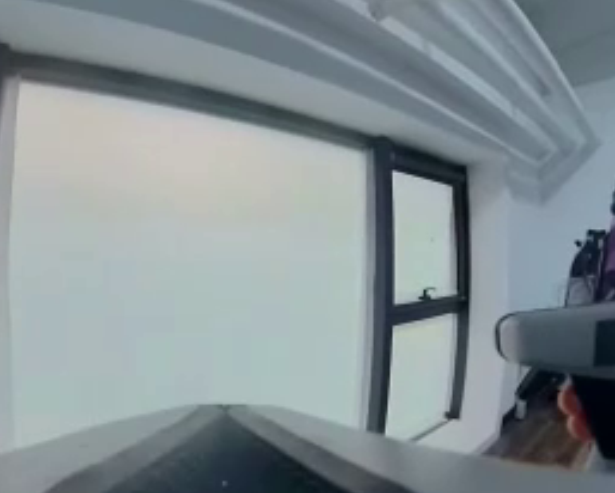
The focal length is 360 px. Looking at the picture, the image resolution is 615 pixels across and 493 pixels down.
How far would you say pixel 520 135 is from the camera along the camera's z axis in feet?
8.124

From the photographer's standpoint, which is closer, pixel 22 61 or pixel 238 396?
pixel 22 61

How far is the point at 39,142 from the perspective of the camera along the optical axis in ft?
2.891

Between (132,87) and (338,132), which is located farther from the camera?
(338,132)

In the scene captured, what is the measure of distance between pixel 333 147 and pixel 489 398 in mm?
1881

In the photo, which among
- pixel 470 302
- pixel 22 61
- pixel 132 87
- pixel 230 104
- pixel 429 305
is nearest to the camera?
pixel 22 61

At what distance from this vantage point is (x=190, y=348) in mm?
1222

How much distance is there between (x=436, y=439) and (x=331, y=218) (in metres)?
1.552

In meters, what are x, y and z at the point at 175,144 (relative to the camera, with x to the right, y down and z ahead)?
(-0.462, -0.368, 1.196)

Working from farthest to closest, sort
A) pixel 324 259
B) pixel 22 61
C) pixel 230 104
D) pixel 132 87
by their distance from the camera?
pixel 324 259
pixel 230 104
pixel 132 87
pixel 22 61

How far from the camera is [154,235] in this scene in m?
1.140

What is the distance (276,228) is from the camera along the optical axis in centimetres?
148.6

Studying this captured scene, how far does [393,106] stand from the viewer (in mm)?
1489

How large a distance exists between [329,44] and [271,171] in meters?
0.550

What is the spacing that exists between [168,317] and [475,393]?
82.85 inches

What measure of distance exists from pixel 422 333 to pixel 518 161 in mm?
1474

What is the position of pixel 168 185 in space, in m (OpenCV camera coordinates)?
(-0.478, -0.214, 1.176)

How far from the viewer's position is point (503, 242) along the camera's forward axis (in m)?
2.271

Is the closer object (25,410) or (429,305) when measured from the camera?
(25,410)

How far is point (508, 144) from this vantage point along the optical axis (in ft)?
7.948

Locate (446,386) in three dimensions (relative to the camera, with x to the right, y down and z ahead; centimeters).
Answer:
(96.4, 94.4, 241.8)

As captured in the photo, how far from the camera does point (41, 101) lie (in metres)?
0.879

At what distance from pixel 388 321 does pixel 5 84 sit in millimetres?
1897
